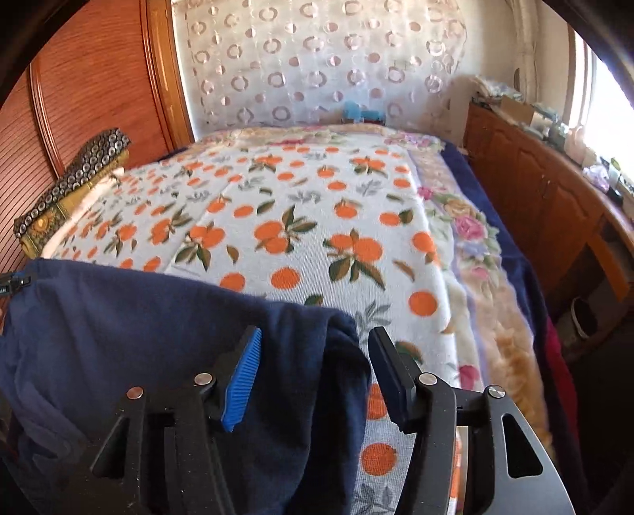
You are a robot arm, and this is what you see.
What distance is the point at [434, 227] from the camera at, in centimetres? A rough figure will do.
approx. 61 centimetres
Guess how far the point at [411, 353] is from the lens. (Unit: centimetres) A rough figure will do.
approx. 13 centimetres
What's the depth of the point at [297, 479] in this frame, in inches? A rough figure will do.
approx. 3 inches
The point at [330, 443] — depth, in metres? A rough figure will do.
approx. 0.09 metres
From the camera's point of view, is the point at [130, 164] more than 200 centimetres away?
no
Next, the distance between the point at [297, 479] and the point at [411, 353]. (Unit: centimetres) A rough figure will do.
approx. 9 centimetres
